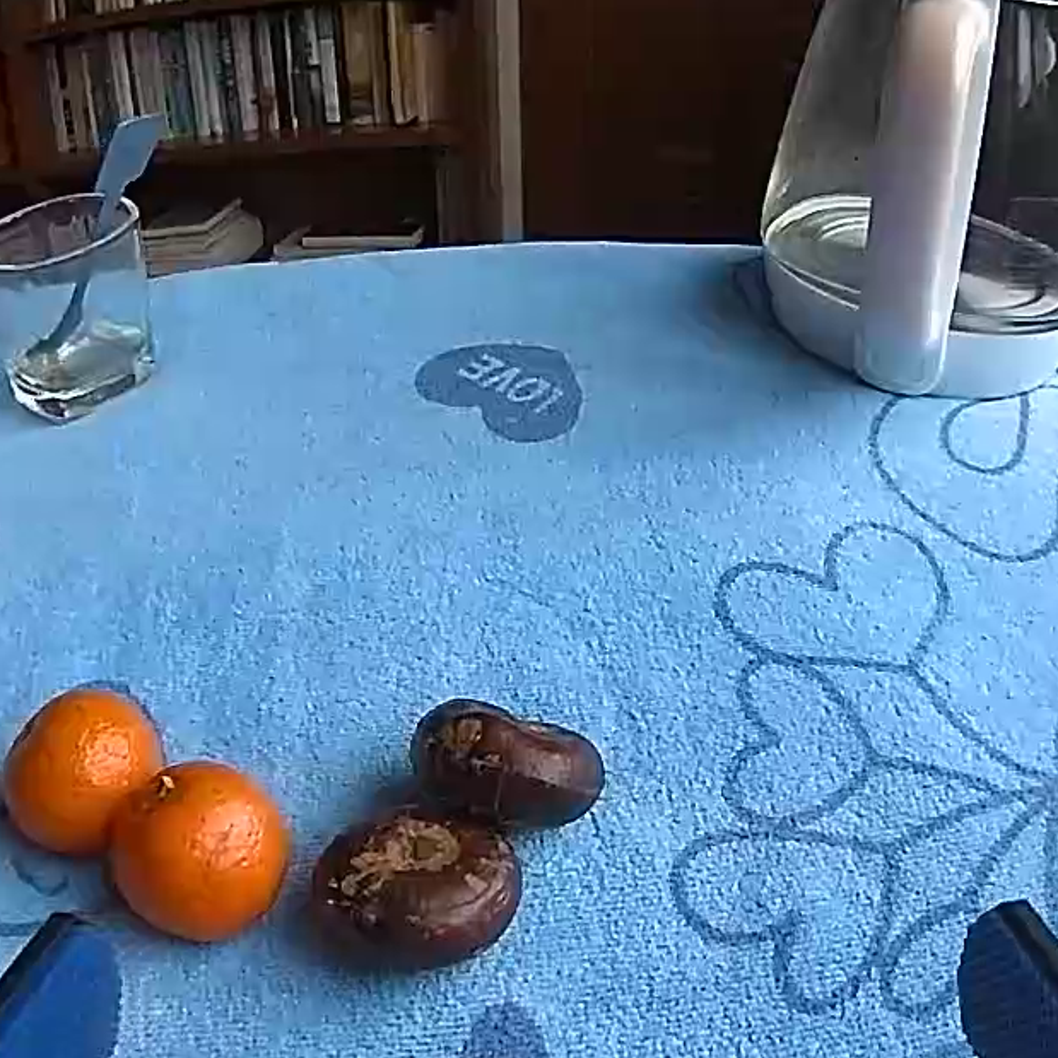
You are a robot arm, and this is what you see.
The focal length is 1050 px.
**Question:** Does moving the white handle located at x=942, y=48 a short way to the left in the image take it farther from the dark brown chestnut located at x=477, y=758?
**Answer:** no

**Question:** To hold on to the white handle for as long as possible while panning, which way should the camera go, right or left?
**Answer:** right

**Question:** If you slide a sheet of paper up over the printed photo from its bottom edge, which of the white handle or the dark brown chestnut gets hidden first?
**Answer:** the dark brown chestnut

